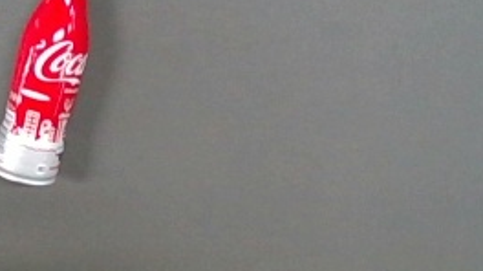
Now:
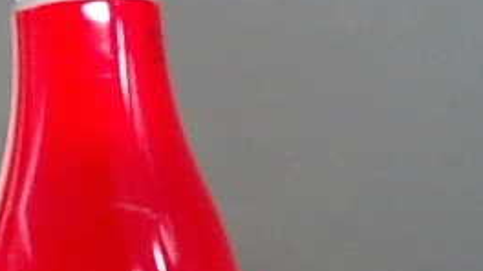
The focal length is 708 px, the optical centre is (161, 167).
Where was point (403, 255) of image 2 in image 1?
[257, 238]
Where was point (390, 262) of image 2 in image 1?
[244, 242]
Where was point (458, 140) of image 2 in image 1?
[324, 145]
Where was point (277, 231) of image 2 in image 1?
[150, 191]
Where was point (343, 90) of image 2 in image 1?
[232, 78]
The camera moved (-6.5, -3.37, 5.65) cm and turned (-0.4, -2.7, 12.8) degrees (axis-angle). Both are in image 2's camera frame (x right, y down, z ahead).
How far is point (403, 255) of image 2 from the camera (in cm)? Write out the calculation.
Match in image 1: (257, 238)
Lens distortion: small
With the camera's turn undone = (257, 238) rotated by (0.4, 2.7, -12.8) degrees = (304, 207)
Shift in x = 304 - 403 = -99 px
Pixels from centre = 304 - 161 = 143 px
Depth = (focal length * move right - pixels from centre * move ahead) / shift = (708 * (-6.5) - 143 * 5.65) / (-99) = (-4602 - 807.95) / (-99) = -5409.95 / (-99) = 54.6 cm
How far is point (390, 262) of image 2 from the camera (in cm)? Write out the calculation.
Match in image 1: (244, 242)
Lens distortion: small
With the camera's turn undone = (244, 242) rotated by (0.4, 2.7, -12.8) degrees = (292, 213)
Shift in x = 292 - 390 = -98 px
Pixels from centre = 292 - 161 = 131 px
Depth = (focal length * move right - pixels from centre * move ahead) / shift = (708 * (-6.5) - 131 * 5.65) / (-98) = (-4602 - 740.15) / (-98) = -5342.15 / (-98) = 54.5 cm
